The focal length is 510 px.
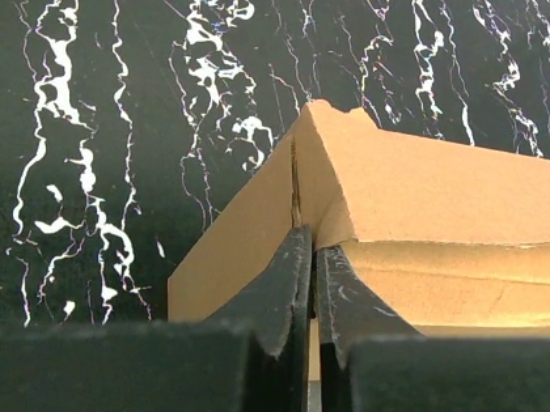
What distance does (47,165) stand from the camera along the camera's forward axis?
314mm

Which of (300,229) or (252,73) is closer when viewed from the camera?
(300,229)

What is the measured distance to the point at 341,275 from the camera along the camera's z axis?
0.374 ft

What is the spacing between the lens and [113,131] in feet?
1.107

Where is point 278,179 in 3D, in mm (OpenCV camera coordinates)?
(1, -9, 172)

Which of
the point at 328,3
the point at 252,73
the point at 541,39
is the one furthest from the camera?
the point at 541,39

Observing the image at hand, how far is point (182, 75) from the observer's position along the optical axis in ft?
1.223

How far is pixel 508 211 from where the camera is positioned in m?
0.161

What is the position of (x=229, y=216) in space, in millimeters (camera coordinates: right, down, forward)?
(-18, 4, 216)

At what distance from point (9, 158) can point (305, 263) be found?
251 mm

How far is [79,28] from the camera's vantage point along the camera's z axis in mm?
354

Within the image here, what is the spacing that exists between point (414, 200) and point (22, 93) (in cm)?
27.2

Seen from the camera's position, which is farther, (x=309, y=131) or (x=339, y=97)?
(x=339, y=97)

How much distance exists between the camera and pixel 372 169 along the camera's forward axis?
0.490ft

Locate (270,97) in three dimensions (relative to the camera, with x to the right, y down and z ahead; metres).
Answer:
(-0.003, -0.085, 0.397)

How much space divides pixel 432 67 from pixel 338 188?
40.0cm

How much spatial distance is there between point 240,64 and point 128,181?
0.432 ft

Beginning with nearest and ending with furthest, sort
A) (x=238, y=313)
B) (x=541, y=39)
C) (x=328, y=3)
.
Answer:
1. (x=238, y=313)
2. (x=328, y=3)
3. (x=541, y=39)

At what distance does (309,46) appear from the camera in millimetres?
432

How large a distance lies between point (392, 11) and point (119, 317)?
1.256 feet

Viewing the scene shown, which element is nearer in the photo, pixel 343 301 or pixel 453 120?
pixel 343 301

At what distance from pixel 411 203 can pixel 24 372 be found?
12.2 cm

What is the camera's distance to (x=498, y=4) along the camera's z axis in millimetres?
583
